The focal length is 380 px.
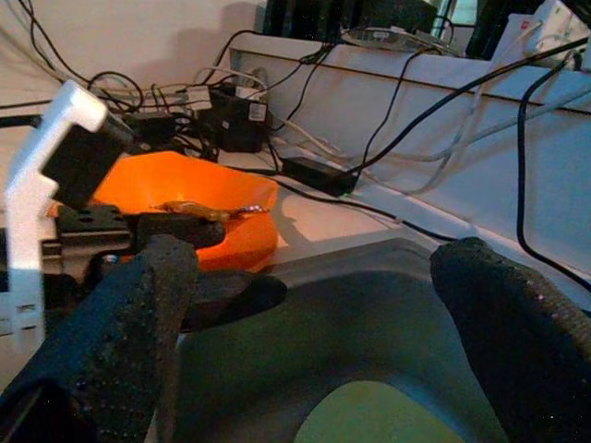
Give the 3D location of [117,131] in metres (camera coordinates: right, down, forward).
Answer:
(-0.070, -0.033, 0.144)

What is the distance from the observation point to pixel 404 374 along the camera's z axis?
16.92 inches

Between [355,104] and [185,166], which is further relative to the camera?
[355,104]

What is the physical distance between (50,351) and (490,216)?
1.606ft

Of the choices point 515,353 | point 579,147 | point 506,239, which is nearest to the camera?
point 515,353

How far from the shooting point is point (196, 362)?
0.929 ft

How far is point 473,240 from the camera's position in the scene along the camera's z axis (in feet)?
0.301

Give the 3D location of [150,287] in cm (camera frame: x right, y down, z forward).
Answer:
(-2.9, 1.5, 7.4)

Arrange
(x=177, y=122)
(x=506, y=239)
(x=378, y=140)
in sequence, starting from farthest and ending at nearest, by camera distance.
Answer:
(x=177, y=122) → (x=378, y=140) → (x=506, y=239)

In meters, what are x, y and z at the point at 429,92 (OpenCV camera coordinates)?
(0.180, -0.165, 0.495)

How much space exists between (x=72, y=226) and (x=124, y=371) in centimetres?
13.8

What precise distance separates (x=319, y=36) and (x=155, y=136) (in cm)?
38.1

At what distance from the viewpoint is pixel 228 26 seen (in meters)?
0.866

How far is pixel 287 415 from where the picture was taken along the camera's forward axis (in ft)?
1.257

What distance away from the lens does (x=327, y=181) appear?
2.000 feet

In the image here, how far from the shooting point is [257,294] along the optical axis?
172 millimetres

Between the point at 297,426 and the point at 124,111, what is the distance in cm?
62.7

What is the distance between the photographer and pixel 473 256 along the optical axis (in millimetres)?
86

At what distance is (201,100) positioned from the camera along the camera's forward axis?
744 millimetres

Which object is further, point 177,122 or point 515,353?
point 177,122

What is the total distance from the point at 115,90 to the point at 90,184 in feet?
2.365

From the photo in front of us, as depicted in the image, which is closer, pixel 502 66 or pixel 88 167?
pixel 88 167

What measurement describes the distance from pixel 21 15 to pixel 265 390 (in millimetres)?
740
